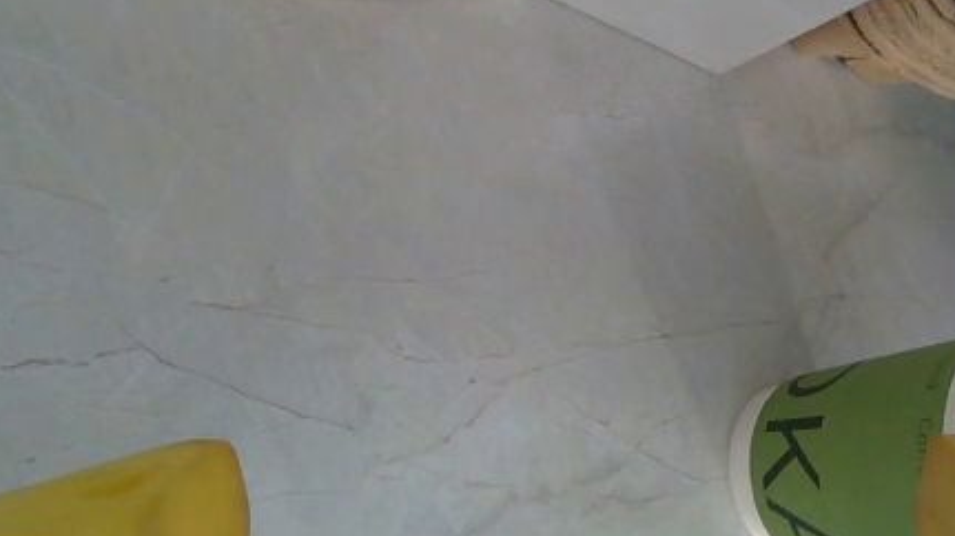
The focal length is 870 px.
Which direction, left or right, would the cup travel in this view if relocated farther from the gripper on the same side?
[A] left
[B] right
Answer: B
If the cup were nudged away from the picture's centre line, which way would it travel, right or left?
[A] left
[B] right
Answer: B
